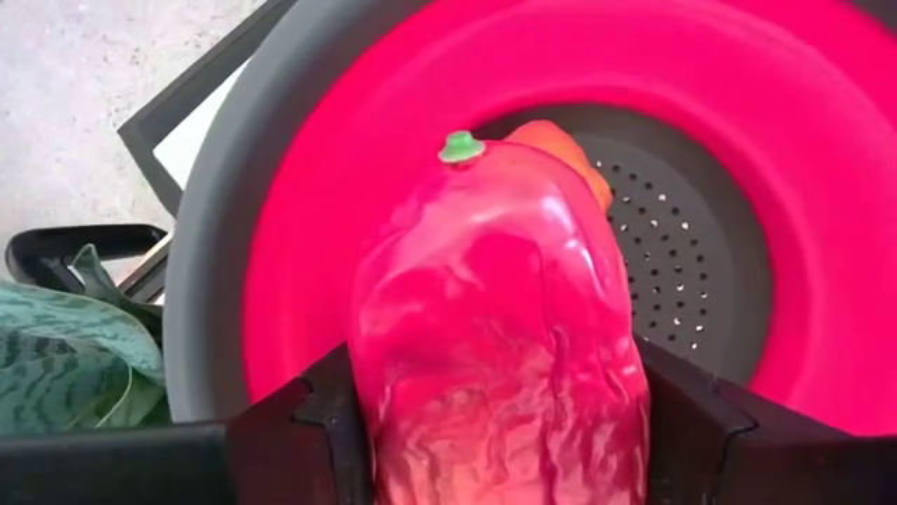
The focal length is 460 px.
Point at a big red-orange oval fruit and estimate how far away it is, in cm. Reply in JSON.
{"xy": [491, 309], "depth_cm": 6.8}
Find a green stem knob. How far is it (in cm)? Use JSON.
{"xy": [461, 146], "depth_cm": 7.7}
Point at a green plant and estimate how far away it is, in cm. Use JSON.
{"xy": [56, 352], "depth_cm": 19.0}
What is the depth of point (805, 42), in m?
0.10
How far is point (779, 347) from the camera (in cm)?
15.0
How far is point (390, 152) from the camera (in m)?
0.12
